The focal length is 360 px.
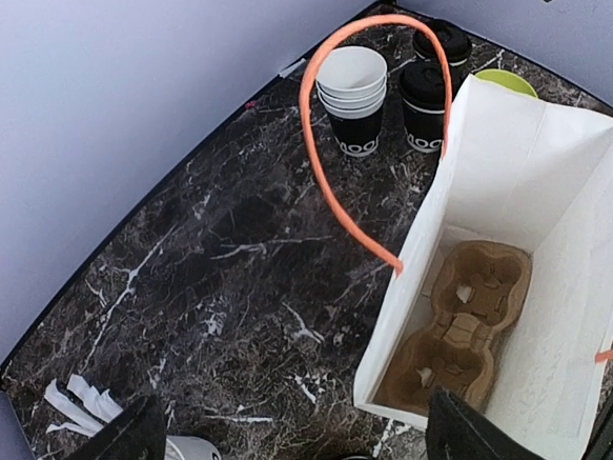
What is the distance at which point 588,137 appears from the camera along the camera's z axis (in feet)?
0.612

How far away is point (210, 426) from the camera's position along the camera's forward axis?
1.261 feet

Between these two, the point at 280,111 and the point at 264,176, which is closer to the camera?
the point at 264,176

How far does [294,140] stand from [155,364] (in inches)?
15.32

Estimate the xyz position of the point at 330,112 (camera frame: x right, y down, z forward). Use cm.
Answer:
(3.1, -14.8, 43.8)

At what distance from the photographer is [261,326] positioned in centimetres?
43.2

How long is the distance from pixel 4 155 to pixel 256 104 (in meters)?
0.418

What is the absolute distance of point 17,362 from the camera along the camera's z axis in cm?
46.6

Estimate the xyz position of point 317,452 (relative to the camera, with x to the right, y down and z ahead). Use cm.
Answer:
(1.5, 24.9, 35.4)

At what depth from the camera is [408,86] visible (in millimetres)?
406

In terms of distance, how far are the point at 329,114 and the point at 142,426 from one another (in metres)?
0.421

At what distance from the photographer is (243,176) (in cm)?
54.0

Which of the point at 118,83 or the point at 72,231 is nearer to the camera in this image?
the point at 118,83

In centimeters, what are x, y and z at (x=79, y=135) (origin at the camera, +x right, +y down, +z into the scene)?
(-31.7, -13.3, 42.4)

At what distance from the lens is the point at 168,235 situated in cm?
51.8

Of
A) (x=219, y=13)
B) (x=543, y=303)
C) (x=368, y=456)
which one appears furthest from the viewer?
(x=219, y=13)

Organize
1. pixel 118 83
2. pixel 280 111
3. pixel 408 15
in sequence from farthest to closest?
pixel 408 15, pixel 280 111, pixel 118 83

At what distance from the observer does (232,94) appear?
59.9 cm

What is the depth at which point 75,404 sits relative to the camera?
225 millimetres

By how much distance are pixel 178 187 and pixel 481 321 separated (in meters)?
0.477

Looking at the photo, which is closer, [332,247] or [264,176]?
[332,247]

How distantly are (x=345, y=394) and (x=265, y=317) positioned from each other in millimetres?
136

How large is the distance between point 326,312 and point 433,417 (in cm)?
33.9
